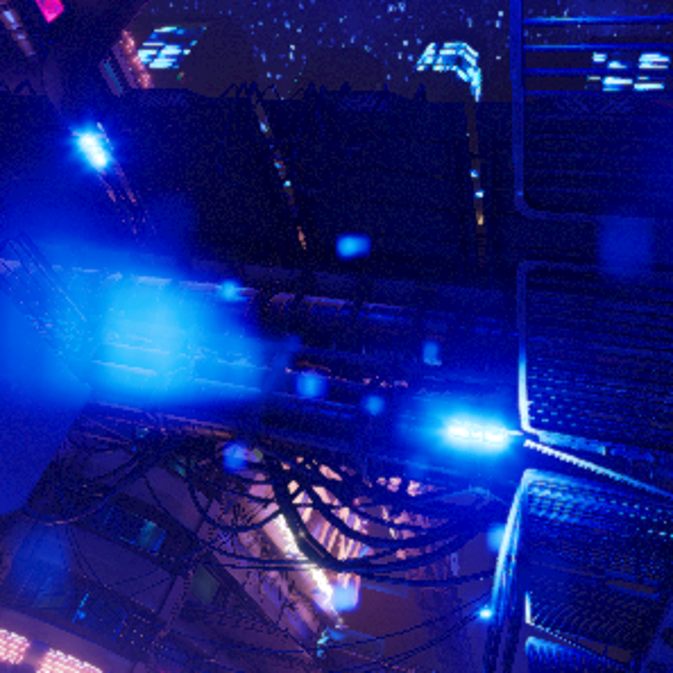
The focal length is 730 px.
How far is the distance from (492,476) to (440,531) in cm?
157

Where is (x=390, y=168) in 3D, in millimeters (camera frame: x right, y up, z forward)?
(1133, 3378, 15206)

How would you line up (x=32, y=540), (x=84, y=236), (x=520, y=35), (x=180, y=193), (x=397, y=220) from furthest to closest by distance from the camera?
1. (x=32, y=540)
2. (x=84, y=236)
3. (x=180, y=193)
4. (x=397, y=220)
5. (x=520, y=35)

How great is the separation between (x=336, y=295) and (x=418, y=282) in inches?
95.3

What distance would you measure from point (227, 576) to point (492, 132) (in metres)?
21.6

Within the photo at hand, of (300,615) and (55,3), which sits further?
(55,3)

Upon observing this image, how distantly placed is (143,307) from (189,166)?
155 inches

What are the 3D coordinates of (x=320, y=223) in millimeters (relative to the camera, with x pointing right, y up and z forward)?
(-348, 2555, 17071)

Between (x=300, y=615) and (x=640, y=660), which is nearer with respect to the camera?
(x=640, y=660)

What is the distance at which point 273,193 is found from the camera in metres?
16.8

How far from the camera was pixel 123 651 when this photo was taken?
23.2 m

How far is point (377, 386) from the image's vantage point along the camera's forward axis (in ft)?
50.7

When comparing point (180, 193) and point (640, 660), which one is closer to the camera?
point (640, 660)

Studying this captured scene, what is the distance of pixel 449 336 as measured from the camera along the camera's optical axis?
1586 cm

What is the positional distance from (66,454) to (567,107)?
19755 mm

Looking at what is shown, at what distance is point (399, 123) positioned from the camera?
13.1 metres

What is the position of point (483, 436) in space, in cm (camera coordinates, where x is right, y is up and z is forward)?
(195, -134, 947)

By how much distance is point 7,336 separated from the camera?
1298 cm

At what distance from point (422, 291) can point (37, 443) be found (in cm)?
875

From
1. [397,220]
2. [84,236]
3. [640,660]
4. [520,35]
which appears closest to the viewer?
[520,35]

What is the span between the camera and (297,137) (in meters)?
13.4

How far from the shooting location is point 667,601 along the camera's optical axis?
36.5 ft

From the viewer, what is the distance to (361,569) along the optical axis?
45.4 ft
